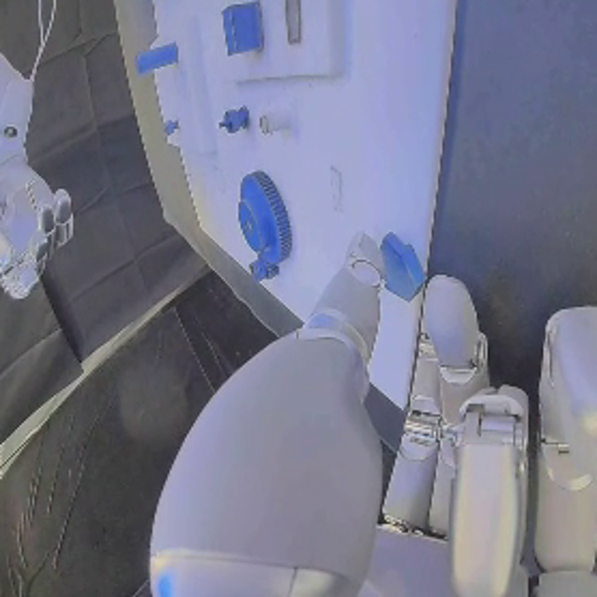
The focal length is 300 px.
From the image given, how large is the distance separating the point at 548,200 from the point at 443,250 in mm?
53

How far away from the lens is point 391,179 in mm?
129

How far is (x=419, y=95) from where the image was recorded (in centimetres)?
10.1

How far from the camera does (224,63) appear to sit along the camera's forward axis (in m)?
0.21

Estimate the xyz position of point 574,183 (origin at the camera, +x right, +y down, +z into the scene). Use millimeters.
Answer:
(88, -37, 66)

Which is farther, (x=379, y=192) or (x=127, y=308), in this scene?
(x=127, y=308)

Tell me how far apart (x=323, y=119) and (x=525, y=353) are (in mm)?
138

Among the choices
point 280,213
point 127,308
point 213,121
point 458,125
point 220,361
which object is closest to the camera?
point 458,125

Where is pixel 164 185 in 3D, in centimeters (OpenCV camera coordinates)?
(-27.5, -18.5, 56.5)

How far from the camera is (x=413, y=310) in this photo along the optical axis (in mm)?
150

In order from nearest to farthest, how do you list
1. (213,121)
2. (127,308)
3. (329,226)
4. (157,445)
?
(329,226), (213,121), (157,445), (127,308)

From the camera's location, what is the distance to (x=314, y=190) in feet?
0.58

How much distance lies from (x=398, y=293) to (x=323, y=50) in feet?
0.34

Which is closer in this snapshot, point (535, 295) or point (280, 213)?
point (535, 295)

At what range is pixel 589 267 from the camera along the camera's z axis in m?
0.07

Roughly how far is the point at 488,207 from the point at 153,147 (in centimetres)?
61.1

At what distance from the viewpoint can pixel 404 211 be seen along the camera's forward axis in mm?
130

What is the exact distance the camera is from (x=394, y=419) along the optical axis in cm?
20.8

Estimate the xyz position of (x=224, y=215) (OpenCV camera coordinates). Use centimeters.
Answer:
(-8.3, -7.3, 32.3)

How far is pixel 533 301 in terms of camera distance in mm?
92

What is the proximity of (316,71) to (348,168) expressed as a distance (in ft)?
0.14

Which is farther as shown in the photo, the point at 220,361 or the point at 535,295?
the point at 220,361

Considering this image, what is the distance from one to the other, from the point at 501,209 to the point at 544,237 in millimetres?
19
